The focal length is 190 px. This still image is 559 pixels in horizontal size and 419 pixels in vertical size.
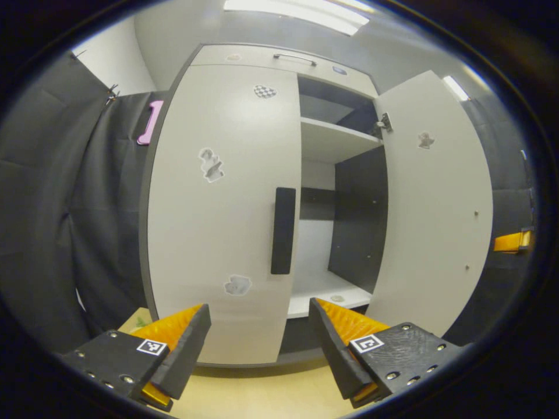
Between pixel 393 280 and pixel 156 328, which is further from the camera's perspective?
pixel 393 280

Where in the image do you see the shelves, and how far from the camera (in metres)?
(330, 140), 0.436 metres

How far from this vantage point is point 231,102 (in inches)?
11.19

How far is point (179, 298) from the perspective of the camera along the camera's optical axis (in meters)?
0.256

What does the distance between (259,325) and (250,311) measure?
4.7 centimetres

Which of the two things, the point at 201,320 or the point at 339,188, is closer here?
the point at 201,320

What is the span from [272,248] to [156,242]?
188 millimetres

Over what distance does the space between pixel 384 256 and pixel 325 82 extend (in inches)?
20.11

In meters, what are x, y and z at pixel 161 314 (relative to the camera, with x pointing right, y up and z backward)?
(-0.214, -0.226, -0.242)

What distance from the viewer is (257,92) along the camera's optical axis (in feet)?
0.979

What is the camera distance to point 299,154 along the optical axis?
319 mm

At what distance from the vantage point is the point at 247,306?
0.954ft

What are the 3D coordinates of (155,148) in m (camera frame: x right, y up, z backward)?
(-0.203, 0.119, -0.247)

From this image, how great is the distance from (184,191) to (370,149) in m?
0.483

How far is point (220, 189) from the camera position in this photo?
0.920 feet

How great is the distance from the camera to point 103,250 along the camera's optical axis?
1.735 feet

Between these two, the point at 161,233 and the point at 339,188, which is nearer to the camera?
the point at 161,233

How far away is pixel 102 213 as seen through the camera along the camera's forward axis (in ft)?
1.768
